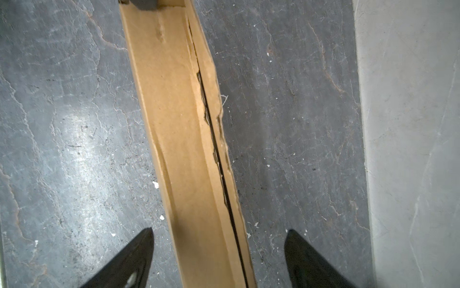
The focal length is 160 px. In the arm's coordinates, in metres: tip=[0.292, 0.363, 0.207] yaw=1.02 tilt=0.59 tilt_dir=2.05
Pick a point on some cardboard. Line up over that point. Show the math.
Cardboard: at (170, 55)
Going straight down, the gripper lands at: (204, 215)
Gap right in the image ≈ -0.026 m
Gap up in the image ≈ 0.112 m
Image right, in the arm's axes = (cos(yaw), sin(yaw)) = (cos(1.02), sin(1.02)) = (0.523, 0.852)
Image up, in the arm's axes = (-sin(yaw), cos(yaw)) = (-0.852, 0.523)
Move = gap right × image right + gap up × image up = -0.026 × (0.523, 0.852) + 0.112 × (-0.852, 0.523) = (-0.109, 0.036) m
New position = tip + move = (0.292, 0.363) + (-0.109, 0.036) = (0.183, 0.399) m
Length of the move = √((-0.109)² + 0.036²) = 0.115 m
Already lined up (within 0.02 m)? 0.115 ≥ 0.02, so no
